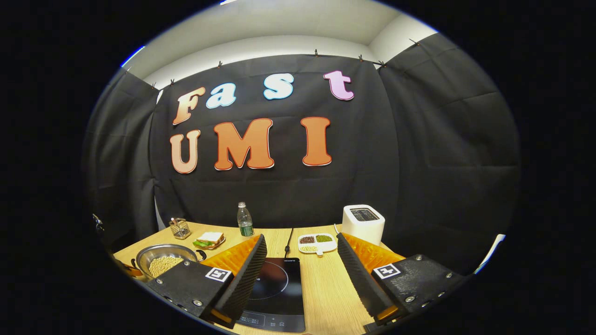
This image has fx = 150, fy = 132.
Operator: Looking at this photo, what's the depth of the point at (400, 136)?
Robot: Around 764 millimeters.
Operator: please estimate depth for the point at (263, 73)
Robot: Around 763 millimeters.
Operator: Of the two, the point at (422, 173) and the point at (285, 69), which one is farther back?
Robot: The point at (285, 69).
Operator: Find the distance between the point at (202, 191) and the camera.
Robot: Around 796 millimeters.
